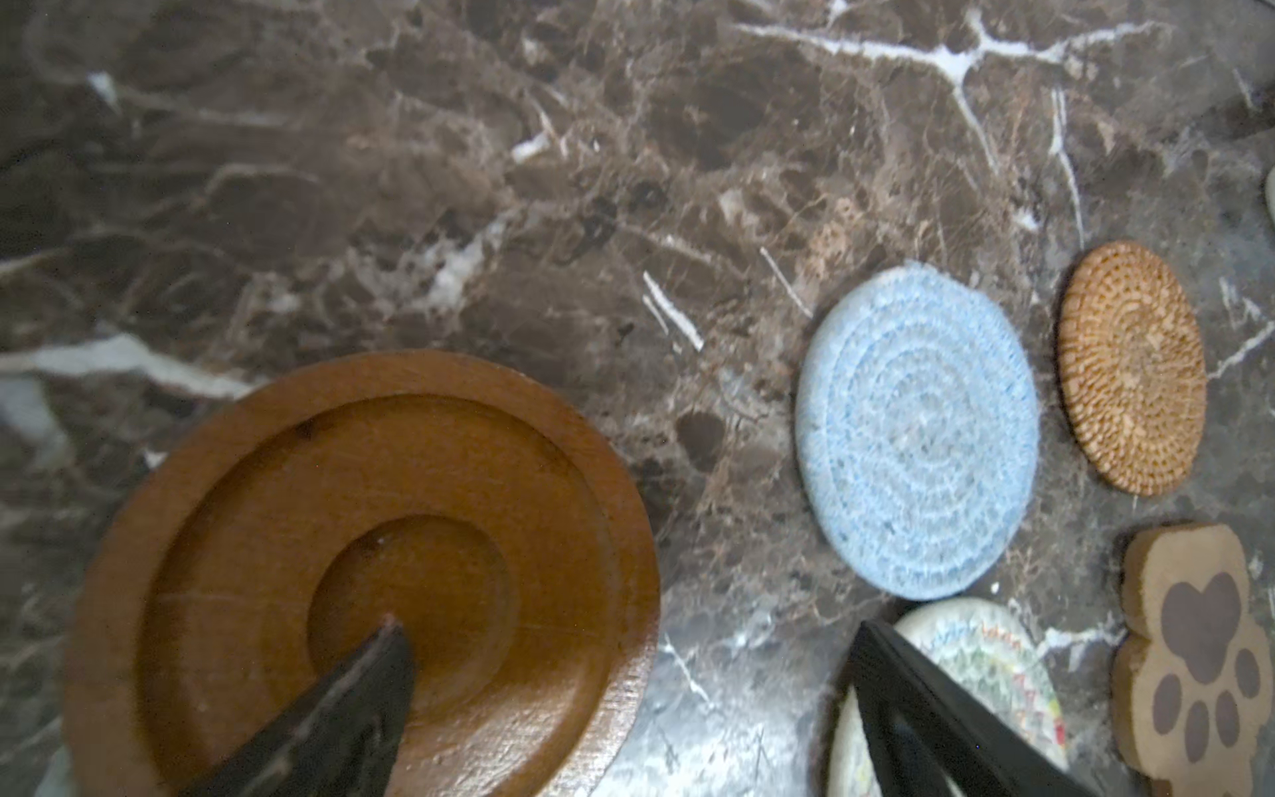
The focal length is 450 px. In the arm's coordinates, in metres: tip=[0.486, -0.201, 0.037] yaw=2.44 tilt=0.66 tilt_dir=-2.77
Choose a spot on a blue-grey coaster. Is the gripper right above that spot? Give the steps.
Blue-grey coaster: at (918, 416)
Where the gripper would land: (618, 634)
Error right in the image ≈ 0.108 m
Error up in the image ≈ 0.050 m
Image right, in the arm's axes = (cos(yaw), sin(yaw)) = (cos(2.44), sin(2.44)) = (-0.764, 0.645)
Image up, in the arm's axes = (-sin(yaw), cos(yaw)) = (-0.645, -0.764)
Move = error right × image right + error up × image up = 0.108 × (-0.764, 0.645) + 0.050 × (-0.645, -0.764) = (-0.115, 0.031) m
New position = tip + move = (0.486, -0.201) + (-0.115, 0.031) = (0.371, -0.170) m
Length of the move = √((-0.115)² + 0.031²) = 0.119 m
Lined up (within 0.02 m)? 0.119 ≥ 0.02, so no
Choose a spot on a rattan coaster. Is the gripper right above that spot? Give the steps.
Rattan coaster: at (1131, 353)
Where the gripper would land: (618, 634)
Error right in the image ≈ 0.241 m
Error up in the image ≈ 0.079 m
Image right, in the arm's axes = (cos(yaw), sin(yaw)) = (cos(2.44), sin(2.44)) = (-0.764, 0.645)
Image up, in the arm's axes = (-sin(yaw), cos(yaw)) = (-0.645, -0.764)
Move = error right × image right + error up × image up = 0.241 × (-0.764, 0.645) + 0.079 × (-0.645, -0.764) = (-0.235, 0.095) m
New position = tip + move = (0.486, -0.201) + (-0.235, 0.095) = (0.251, -0.106) m
Length of the move = √((-0.235)² + 0.095²) = 0.253 m
Lined up (within 0.02 m)? 0.253 ≥ 0.02, so no
